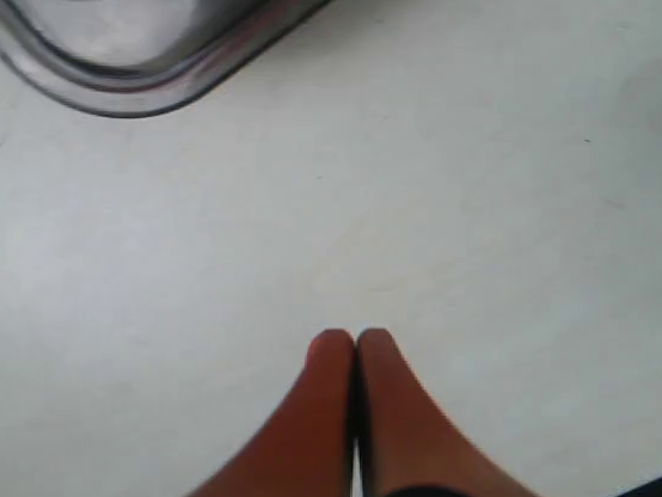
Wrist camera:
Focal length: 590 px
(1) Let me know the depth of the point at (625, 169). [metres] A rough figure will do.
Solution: About 0.22 metres
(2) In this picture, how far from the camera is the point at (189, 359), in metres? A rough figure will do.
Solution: About 0.26 metres
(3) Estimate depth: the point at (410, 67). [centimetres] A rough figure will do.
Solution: About 22 centimetres
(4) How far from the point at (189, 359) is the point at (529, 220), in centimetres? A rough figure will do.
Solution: About 15 centimetres
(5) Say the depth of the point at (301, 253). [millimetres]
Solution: About 239 millimetres
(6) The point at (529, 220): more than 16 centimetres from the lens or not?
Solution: Yes
